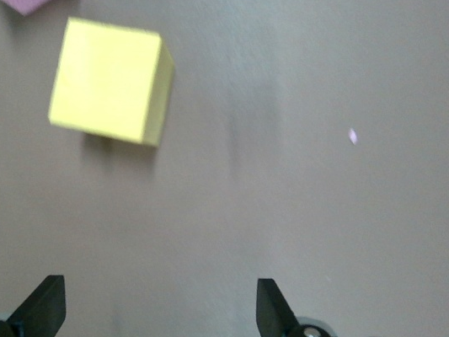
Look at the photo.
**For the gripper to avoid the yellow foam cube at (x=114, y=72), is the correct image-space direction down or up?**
Down

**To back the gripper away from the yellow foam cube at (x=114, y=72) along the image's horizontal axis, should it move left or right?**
Right

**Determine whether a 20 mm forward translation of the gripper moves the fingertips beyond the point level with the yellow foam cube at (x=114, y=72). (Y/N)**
N

